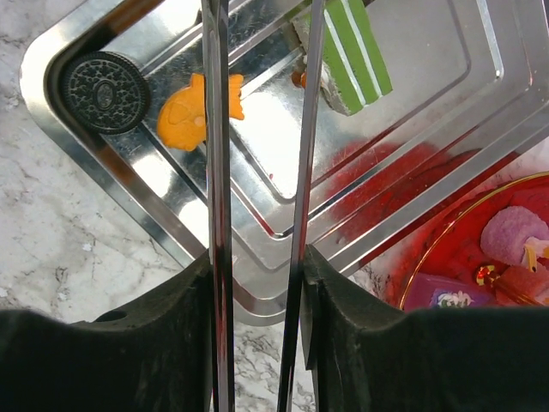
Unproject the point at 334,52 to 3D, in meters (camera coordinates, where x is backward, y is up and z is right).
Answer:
(-0.198, 0.091, 0.035)

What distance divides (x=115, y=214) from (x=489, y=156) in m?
0.299

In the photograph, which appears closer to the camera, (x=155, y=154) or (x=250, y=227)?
(x=155, y=154)

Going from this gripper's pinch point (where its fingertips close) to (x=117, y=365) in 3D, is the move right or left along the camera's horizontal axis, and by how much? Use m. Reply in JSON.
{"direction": "left", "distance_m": 0.017}

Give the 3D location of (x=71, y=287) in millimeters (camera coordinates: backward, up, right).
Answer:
(-247, -59, -151)

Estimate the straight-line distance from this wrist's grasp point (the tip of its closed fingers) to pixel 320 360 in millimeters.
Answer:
77

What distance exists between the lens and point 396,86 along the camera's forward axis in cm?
24.4

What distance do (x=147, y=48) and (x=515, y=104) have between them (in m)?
0.282

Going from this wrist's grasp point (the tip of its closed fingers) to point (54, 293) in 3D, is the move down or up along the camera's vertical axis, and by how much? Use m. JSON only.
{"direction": "down", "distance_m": 0.045}

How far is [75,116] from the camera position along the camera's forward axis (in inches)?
7.81

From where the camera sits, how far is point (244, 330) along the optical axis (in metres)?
0.299

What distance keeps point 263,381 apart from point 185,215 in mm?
193

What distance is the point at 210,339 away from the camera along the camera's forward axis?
104 mm

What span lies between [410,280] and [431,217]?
0.185 ft

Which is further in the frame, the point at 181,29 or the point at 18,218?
the point at 18,218

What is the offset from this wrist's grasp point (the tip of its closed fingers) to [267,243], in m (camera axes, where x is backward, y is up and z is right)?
(-0.121, -0.010, 0.000)

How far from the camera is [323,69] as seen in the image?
0.661 feet

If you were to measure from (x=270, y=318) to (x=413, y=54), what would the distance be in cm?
23.3

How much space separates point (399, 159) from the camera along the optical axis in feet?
0.879

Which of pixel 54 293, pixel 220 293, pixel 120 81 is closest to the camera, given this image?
pixel 220 293

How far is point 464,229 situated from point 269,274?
0.185 metres

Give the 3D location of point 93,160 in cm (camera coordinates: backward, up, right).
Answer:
(-20.8, 2.9, -11.4)

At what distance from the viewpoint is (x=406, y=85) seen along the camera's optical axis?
24.5 cm

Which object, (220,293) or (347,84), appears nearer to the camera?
(220,293)

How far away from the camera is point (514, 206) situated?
0.311m

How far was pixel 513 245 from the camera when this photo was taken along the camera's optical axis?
29.4 cm

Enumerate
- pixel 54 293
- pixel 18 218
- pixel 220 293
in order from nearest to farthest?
pixel 220 293, pixel 18 218, pixel 54 293
